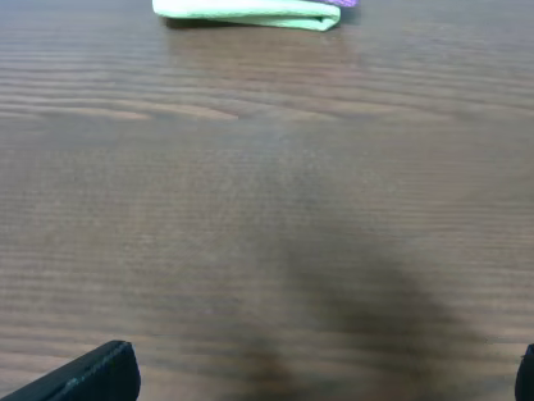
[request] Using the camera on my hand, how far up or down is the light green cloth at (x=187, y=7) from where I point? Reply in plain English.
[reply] Looks like 7.8 centimeters up.
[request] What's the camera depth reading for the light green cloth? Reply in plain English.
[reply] 34.5 centimeters or so.
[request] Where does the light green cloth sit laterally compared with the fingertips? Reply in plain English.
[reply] Something like 11.3 centimeters left.
